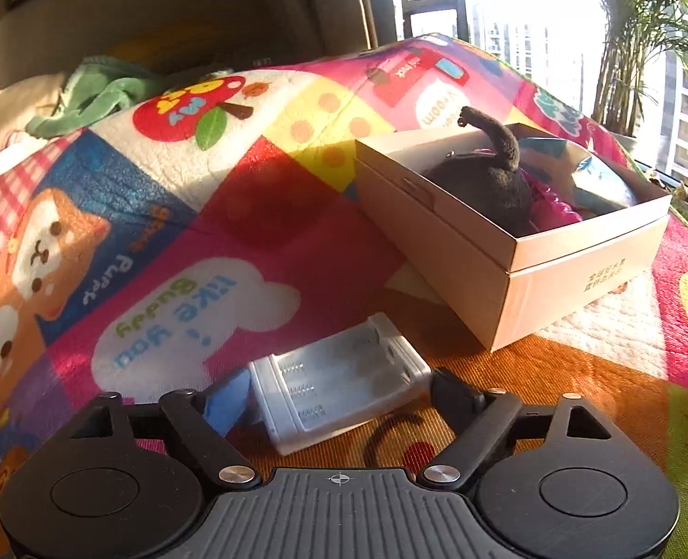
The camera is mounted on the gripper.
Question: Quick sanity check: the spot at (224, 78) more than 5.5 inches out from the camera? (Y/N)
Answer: Y

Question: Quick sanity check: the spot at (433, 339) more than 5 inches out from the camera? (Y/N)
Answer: Y

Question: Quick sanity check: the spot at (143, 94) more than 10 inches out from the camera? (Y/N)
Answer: Y

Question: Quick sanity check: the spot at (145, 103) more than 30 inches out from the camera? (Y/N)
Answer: N

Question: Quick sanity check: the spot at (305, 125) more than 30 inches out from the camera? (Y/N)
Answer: N

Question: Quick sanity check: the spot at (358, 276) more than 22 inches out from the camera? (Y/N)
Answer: N

